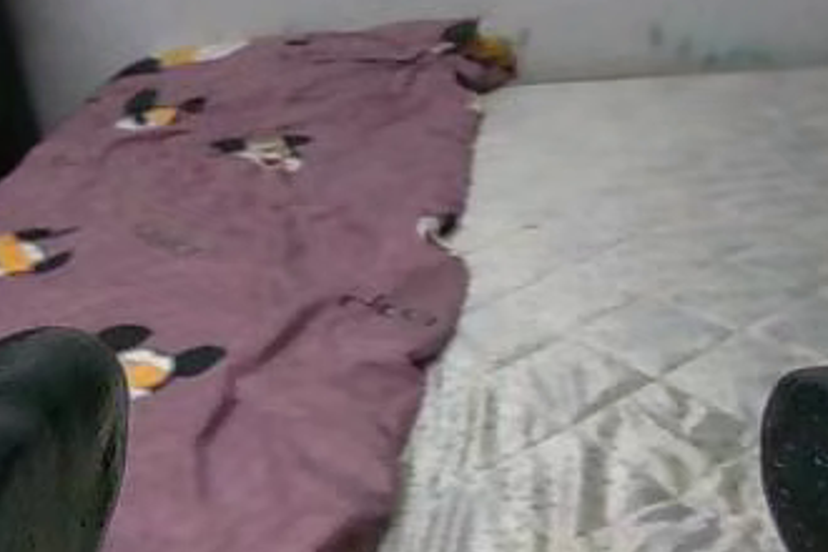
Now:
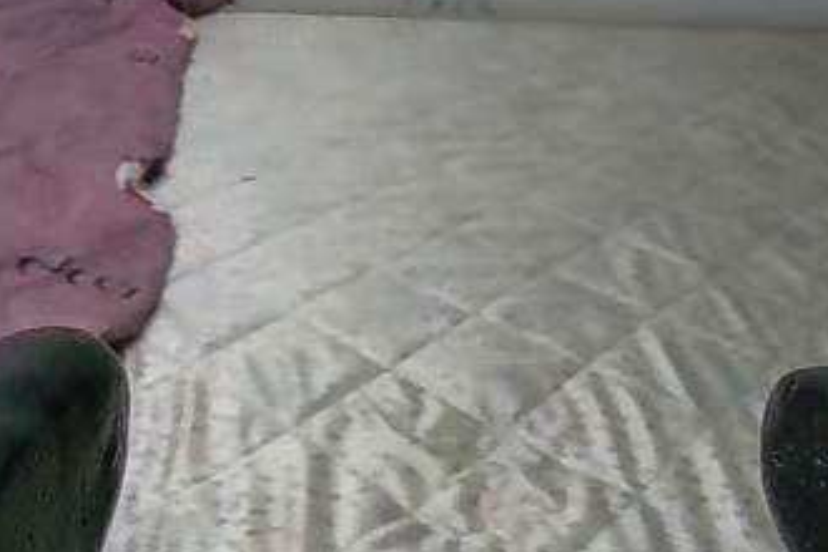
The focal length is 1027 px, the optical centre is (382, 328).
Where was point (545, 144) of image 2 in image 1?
[816, 178]
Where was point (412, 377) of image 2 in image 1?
[679, 385]
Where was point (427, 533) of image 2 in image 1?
[690, 512]
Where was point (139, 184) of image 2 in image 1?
[436, 234]
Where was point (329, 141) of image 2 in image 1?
[605, 190]
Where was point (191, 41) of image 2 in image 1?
[480, 114]
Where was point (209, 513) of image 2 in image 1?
[498, 491]
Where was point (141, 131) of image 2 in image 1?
[437, 192]
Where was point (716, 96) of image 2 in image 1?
out of view
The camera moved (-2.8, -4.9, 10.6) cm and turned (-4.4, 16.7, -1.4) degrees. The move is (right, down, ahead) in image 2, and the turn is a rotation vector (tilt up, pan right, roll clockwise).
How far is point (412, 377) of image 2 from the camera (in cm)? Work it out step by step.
In image 1: (679, 385)
Lens distortion: small
Corrected for the turn = (679, 385) rotated by (4.4, -16.7, 1.4) degrees = (371, 308)
Disparity in y = 308 - 377 = -69 px
Pixels from centre = 308 - 328 = -20 px
Depth = (focal length × move down - pixels from centre × move ahead) / disparity = (1027 × (-4.9) - (-20) × 10.6) / (-69) = (-5032.3 - (-212)) / (-69) = -4820.3 / (-69) = 69.9 cm
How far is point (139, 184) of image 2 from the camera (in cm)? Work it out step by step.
In image 1: (436, 234)
Lens distortion: small
Corrected for the turn = (436, 234) rotated by (4.4, -16.7, 1.4) degrees = (134, 147)
Disparity in y = 147 - 184 = -37 px
Pixels from centre = 147 - 328 = -181 px
Depth = (focal length × move down - pixels from centre × move ahead) / disparity = (1027 × (-4.9) - (-181) × 10.6) / (-37) = (-5032.3 - (-1918.6)) / (-37) = -3113.7 / (-37) = 84.2 cm
